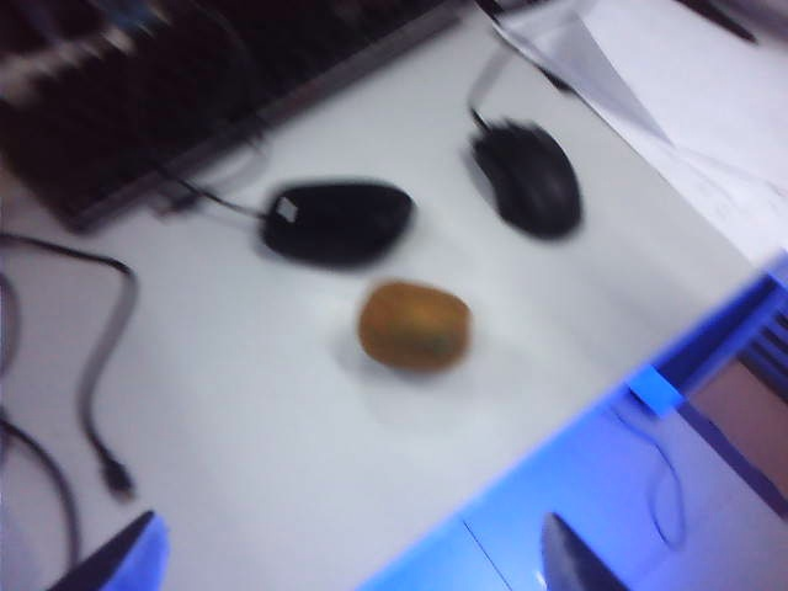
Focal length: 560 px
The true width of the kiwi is 6.5 cm.
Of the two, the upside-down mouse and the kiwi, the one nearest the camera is the kiwi.
